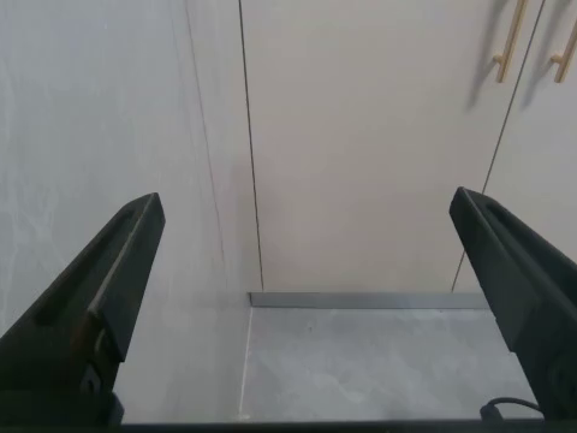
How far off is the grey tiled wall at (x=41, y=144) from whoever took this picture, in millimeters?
167
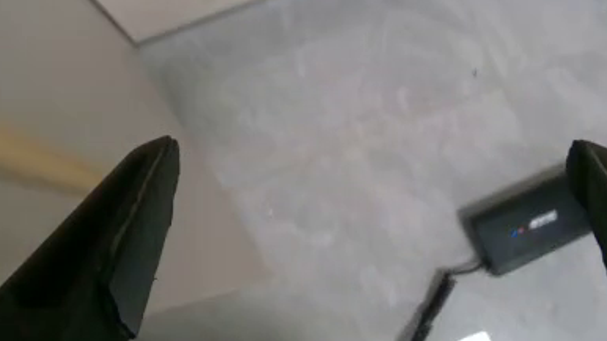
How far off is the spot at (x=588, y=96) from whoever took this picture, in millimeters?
791
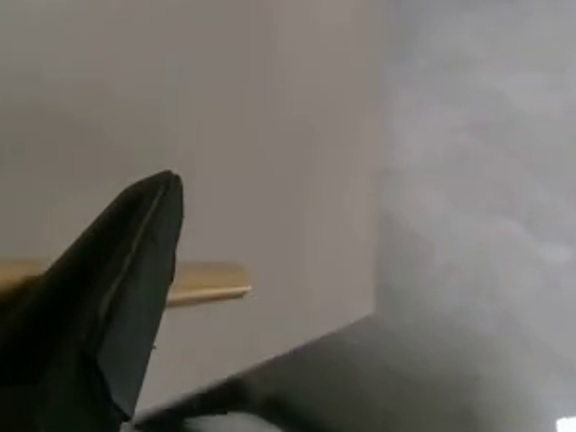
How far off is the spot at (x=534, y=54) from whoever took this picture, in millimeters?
713
